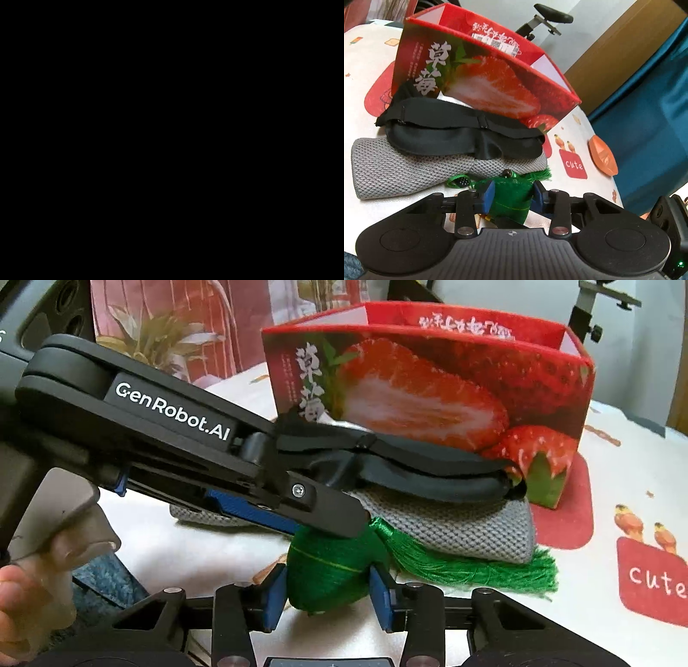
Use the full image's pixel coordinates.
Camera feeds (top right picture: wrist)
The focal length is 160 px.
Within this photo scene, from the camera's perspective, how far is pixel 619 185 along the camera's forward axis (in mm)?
499

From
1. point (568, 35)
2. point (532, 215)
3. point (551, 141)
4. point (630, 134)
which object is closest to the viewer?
point (532, 215)

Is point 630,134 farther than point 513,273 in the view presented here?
Yes

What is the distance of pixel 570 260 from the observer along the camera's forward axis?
43 mm

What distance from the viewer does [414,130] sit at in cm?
14.6

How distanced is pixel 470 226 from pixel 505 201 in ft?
0.263

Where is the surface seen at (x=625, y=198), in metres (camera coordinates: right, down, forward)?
(0.425, 0.202, 0.472)

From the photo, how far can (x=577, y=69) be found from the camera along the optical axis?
69.6 centimetres

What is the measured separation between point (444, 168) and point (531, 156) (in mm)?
127

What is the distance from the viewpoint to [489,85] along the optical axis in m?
0.214

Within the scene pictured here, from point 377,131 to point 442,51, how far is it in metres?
0.133

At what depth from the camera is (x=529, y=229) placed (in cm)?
6.2

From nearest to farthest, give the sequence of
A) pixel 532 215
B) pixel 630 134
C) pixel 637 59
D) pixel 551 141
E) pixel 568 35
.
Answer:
1. pixel 532 215
2. pixel 551 141
3. pixel 630 134
4. pixel 637 59
5. pixel 568 35

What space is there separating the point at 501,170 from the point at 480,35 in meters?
0.332

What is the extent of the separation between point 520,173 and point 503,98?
117 mm

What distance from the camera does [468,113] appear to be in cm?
20.1

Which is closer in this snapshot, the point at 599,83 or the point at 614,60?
the point at 614,60

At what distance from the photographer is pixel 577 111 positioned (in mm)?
651

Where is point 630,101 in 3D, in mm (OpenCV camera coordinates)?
(481, -178, 508)

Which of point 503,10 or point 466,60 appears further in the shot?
point 503,10

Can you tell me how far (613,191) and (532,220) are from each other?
1.271ft

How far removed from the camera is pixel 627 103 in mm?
526

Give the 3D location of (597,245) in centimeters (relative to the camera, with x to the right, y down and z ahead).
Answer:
(3.2, 3.8, 4.6)
